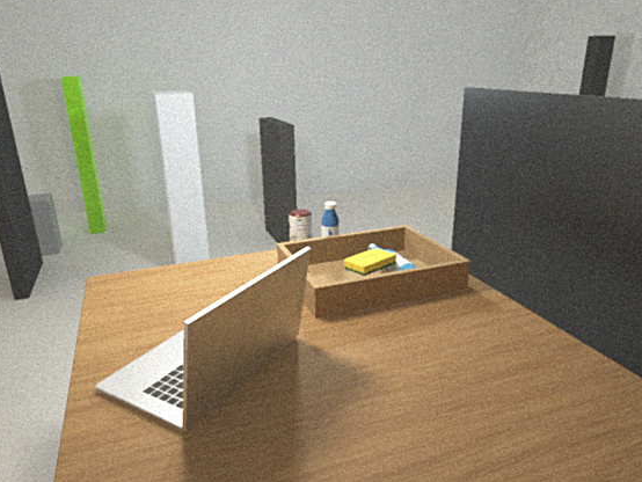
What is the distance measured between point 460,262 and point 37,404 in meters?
1.567

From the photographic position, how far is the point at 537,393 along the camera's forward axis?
849 millimetres

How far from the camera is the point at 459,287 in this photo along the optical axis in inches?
48.01

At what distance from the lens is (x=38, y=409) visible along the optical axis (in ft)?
5.691

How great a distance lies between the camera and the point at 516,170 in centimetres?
141.3

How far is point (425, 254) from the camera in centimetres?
136.5

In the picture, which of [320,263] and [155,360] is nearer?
[155,360]

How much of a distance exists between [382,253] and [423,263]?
0.187 metres

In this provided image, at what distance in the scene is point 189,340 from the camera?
0.687 m

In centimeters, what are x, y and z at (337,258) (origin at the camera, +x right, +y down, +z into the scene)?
(4.8, 5.1, 140.4)

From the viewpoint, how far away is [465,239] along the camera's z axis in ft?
5.506

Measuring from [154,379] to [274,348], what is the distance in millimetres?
221

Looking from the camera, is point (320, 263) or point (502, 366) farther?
point (320, 263)

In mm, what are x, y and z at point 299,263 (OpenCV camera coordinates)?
(-40, 42, 915)

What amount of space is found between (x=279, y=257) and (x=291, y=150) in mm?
1717

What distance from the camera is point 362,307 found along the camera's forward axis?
1134 mm
